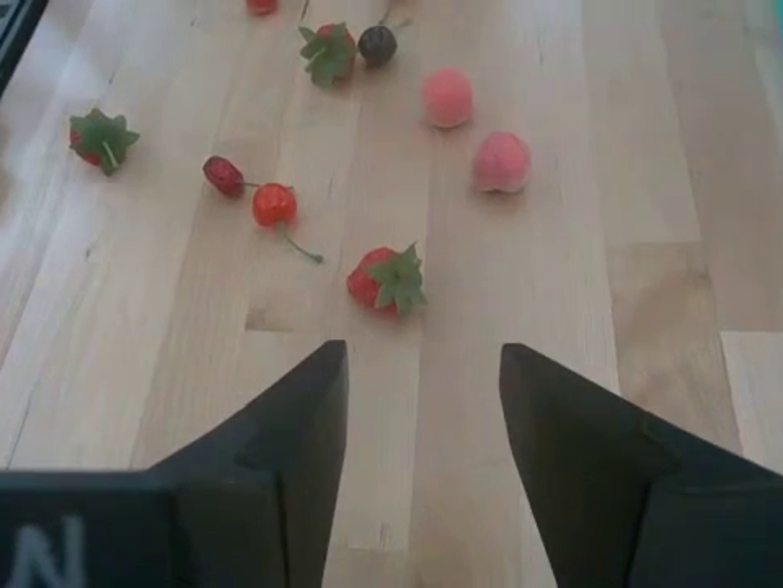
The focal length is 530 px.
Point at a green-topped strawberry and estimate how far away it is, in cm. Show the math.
Location: (100, 136)
Opposite edges: (84, 159), (112, 117)
Apparent size = √((112 − 84)² + (159 − 117)²) = 50 px
Actual size ≈ 3.2 cm
Distance = focal length × actual size ÷ apparent size = 530 × 3.2 ÷ 50 = 33.9 cm
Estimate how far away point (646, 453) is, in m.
0.064
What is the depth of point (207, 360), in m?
0.277
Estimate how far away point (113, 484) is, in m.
0.035
